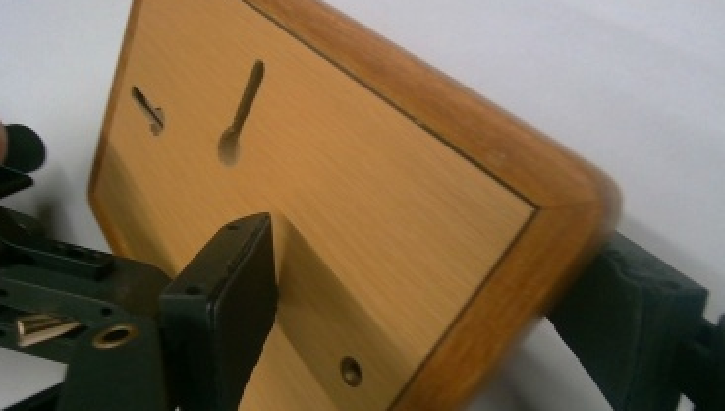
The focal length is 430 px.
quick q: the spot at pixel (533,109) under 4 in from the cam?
no
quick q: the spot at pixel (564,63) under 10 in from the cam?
yes
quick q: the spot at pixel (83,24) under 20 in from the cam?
yes
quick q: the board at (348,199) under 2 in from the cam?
no
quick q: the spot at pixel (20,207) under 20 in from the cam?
yes
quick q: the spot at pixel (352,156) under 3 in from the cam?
no
